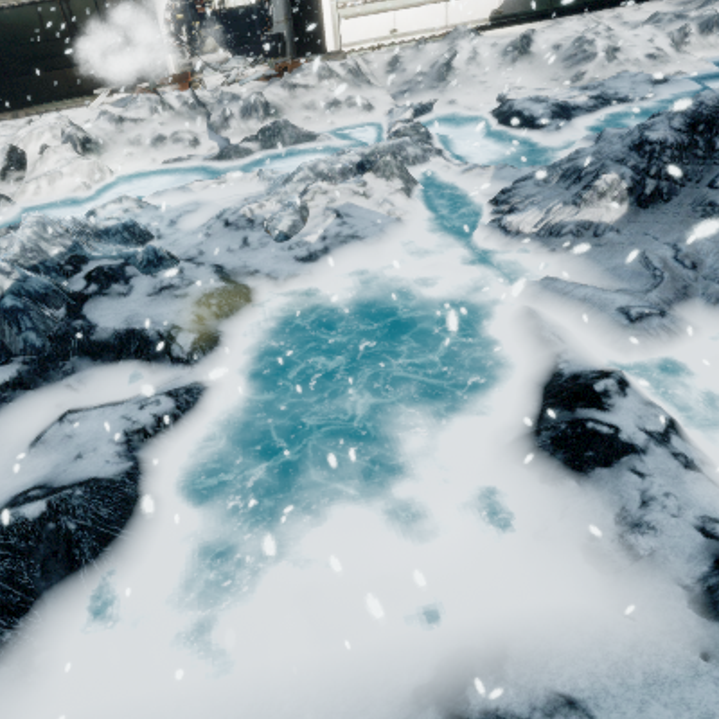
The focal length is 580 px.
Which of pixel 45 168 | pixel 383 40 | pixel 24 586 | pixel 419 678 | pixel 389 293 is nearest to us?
pixel 419 678

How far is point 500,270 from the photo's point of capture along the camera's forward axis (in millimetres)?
8385

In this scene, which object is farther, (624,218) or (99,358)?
(624,218)

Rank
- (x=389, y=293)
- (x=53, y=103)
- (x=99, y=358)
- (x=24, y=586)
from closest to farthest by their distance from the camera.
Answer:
(x=24, y=586), (x=99, y=358), (x=389, y=293), (x=53, y=103)

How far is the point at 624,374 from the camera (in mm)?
5825

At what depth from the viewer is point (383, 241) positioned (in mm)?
9220

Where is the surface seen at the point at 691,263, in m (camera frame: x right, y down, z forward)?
(3.81, -1.07, 7.21)

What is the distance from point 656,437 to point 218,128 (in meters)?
14.6

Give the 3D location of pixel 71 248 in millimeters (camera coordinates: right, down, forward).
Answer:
(-4258, -1607, 8252)

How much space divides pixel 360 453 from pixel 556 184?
6006 mm

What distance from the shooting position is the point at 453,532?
456cm

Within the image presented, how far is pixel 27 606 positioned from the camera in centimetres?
391

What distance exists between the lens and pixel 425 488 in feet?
16.5

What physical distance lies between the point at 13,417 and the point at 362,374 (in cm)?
397

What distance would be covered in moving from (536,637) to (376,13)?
821 inches

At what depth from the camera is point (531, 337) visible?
660 centimetres

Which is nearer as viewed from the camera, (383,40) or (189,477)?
(189,477)

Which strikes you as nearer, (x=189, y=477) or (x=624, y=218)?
(x=189, y=477)

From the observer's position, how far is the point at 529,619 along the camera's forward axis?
386 cm

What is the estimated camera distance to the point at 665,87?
50.5 ft

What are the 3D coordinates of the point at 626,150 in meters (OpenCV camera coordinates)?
(3.76, -2.94, 8.93)

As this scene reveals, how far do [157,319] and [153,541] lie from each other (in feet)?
11.1

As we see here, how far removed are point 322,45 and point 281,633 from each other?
67.1ft
